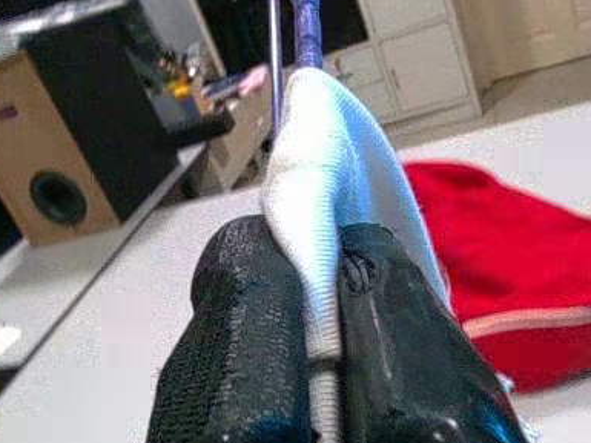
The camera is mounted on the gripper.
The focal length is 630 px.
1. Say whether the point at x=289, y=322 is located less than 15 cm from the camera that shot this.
yep
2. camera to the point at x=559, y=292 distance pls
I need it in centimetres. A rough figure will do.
46 cm
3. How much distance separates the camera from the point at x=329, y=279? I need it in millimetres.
74 mm
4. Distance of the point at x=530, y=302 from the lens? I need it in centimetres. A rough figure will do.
46 cm
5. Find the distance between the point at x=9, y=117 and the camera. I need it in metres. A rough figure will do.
0.97 m
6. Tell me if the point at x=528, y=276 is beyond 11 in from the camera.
yep
